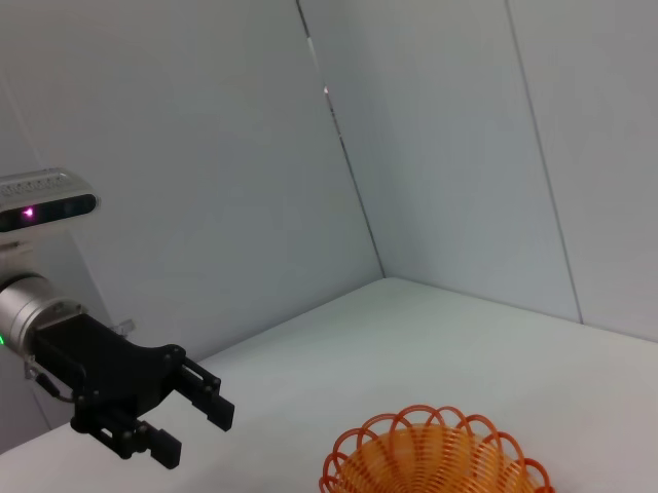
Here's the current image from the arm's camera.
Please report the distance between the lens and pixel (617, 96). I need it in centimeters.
48.2 cm
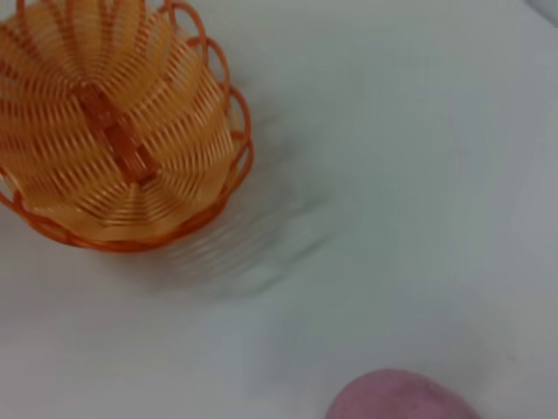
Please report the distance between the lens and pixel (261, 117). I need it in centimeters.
29.8 cm
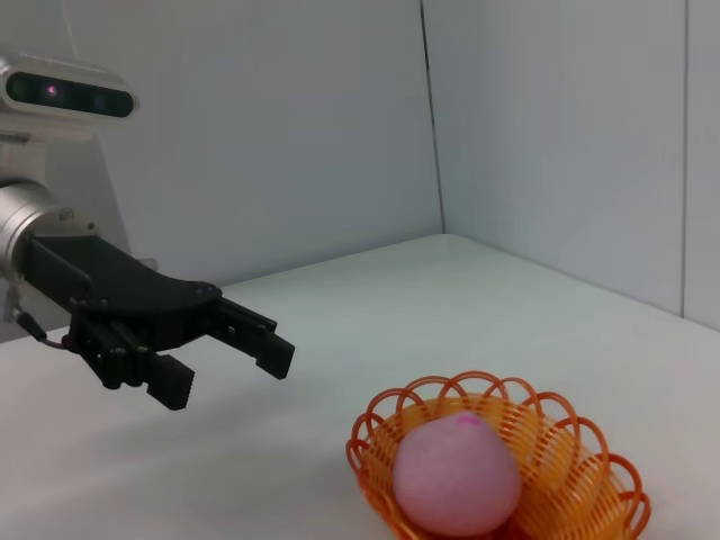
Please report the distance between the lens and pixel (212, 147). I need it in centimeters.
77.5 cm
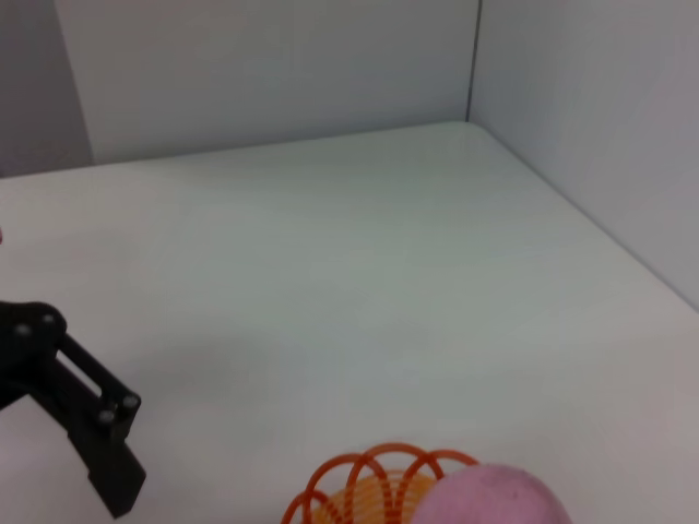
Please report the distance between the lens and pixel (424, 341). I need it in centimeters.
43.0 cm
